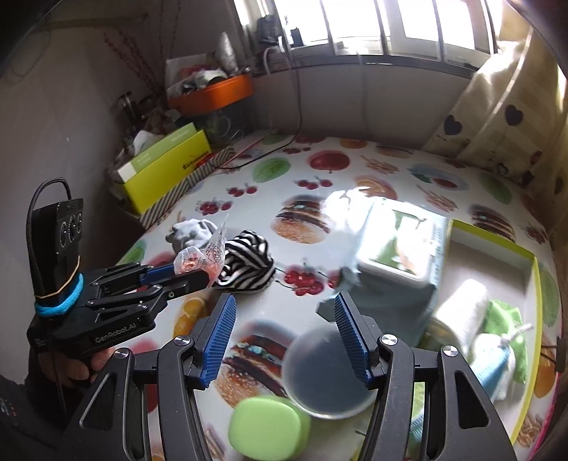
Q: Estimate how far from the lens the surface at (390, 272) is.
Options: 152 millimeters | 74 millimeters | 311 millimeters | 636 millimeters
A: 152 millimeters
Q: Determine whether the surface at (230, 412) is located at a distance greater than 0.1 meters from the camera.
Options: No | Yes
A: Yes
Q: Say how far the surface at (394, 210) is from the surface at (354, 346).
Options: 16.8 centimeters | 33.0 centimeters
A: 16.8 centimeters
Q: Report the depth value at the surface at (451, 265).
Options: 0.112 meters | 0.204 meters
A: 0.204 meters
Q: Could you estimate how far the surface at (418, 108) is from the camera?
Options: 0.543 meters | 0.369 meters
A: 0.369 meters
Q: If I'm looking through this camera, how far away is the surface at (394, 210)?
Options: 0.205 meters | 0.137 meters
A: 0.205 meters
